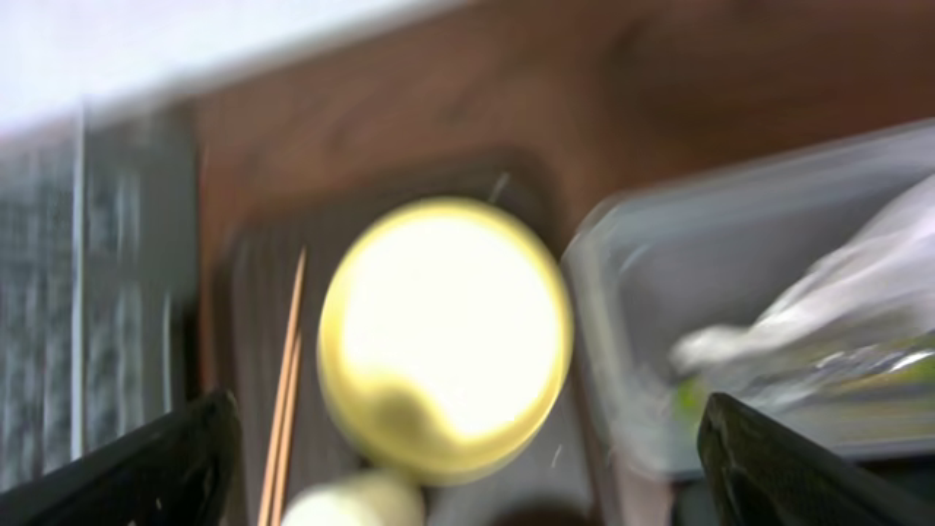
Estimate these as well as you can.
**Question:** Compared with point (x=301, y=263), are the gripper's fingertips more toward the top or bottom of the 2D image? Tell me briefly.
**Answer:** The gripper's fingertips are closer to the bottom edge than point (x=301, y=263).

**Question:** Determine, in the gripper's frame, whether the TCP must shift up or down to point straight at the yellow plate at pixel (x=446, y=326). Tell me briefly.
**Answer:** The gripper should go down.

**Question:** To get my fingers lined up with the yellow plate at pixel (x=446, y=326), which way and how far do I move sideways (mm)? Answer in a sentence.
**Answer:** Laterally, the yellow plate at pixel (x=446, y=326) lies away from the gripper tips by 14 millimetres left.

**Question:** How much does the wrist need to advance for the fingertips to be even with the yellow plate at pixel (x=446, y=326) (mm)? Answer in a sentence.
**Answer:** In the pointing direction, the distance still to close between the jaws and the yellow plate at pixel (x=446, y=326) is 231 millimetres.

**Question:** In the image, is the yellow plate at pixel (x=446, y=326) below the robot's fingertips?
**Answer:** No.

